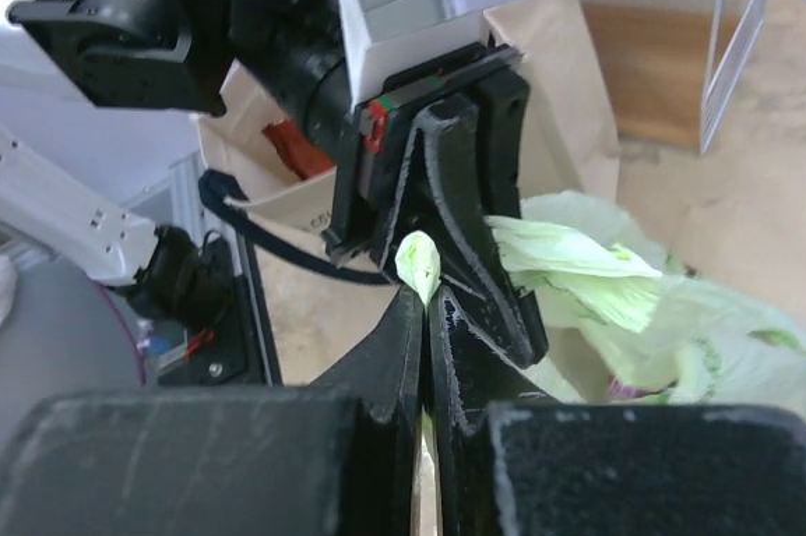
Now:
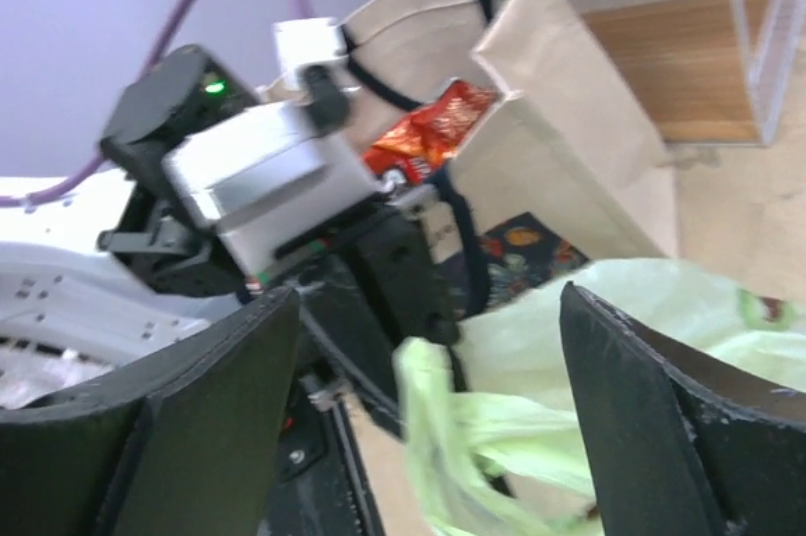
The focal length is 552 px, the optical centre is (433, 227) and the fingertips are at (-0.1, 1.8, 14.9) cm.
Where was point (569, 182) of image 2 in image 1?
[542, 146]
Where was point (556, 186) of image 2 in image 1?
[531, 149]
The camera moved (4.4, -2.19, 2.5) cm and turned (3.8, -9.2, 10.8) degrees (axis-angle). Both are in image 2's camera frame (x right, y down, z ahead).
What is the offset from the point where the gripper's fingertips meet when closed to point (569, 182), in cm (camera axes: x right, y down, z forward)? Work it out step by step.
In image 1: (542, 146)
Lens distortion: small
Without the rotation = (542, 146) rotated by (-3.8, 9.2, -10.8) degrees = (621, 152)
Parallax in x = 621 - 569 = 52 px
Pixels from centre = 621 - 433 = 188 px
Depth = (focal length * move right - pixels from centre * move ahead) / parallax = (552 * 4.4 - 188 * 2.5) / 52 = (2428.8 - 470) / 52 = 1958.8 / 52 = 37.7 cm
Right of the camera = (x - centre x) * depth / focal length = (569 - 433) * 37.7 / 552 = 9.3 cm
Down from the camera = (y - centre y) * depth / focal length = (182 - 227) * 37.7 / 552 = -3.1 cm
Offset = (right, down, depth) - fingertips = (9.3, -3.1, 37.7) - (-0.1, 1.8, 14.9) = (9.4, -4.9, 22.8) cm
Between the fingers? no
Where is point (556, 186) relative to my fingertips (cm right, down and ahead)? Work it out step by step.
In image 1: (531, 149)
Lens distortion: small
Without the rotation = (531, 149) rotated by (-3.8, 9.2, -10.8) degrees = (610, 158)
Parallax in x = 610 - 556 = 54 px
Pixels from centre = 610 - 433 = 177 px
Depth = (focal length * move right - pixels from centre * move ahead) / parallax = (552 * 4.4 - 177 * 2.5) / 54 = (2428.8 - 442.5) / 54 = 1986.3 / 54 = 36.8 cm
Right of the camera = (x - centre x) * depth / focal length = (556 - 433) * 36.8 / 552 = 8.2 cm
Down from the camera = (y - centre y) * depth / focal length = (186 - 227) * 36.8 / 552 = -2.7 cm
Offset = (right, down, depth) - fingertips = (8.2, -2.7, 36.8) - (-0.1, 1.8, 14.9) = (8.3, -4.5, 21.9) cm
Between the fingers? no
